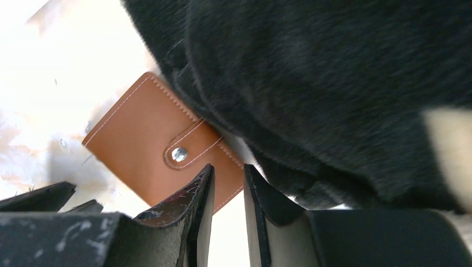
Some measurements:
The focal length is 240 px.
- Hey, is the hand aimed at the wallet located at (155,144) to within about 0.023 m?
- no
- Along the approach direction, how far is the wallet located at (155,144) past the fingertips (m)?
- Approx. 0.022 m.
